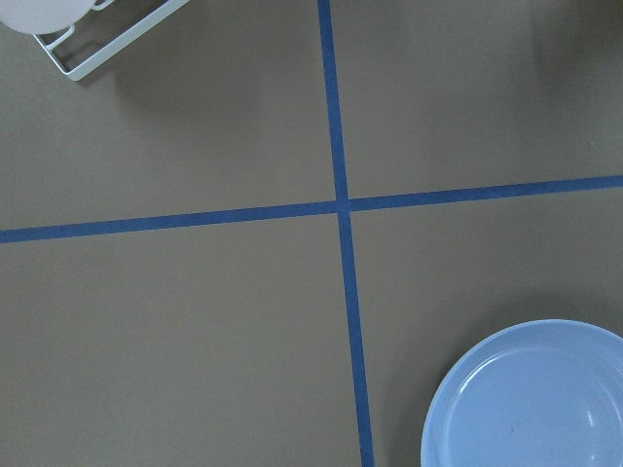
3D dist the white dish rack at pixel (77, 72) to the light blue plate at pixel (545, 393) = 44.7 cm.
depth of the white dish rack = 35.9 cm.
